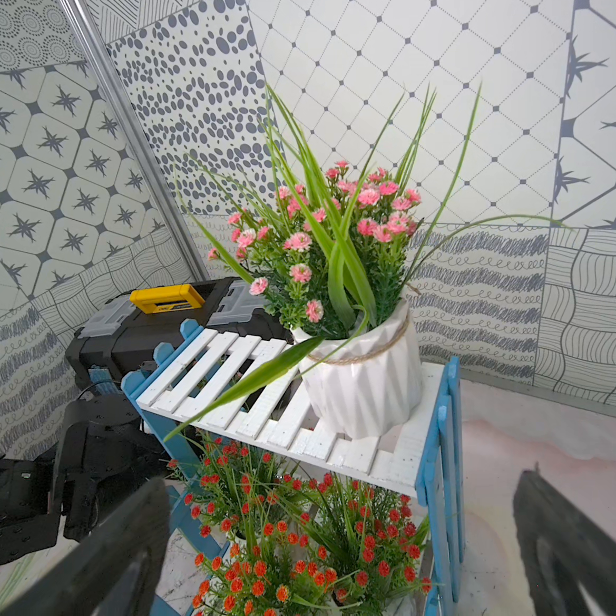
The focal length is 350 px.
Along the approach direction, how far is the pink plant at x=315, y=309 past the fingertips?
about 0.092m
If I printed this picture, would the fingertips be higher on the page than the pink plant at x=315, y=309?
no
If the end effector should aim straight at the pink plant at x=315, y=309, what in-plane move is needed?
0.012m to the left, 0.003m up
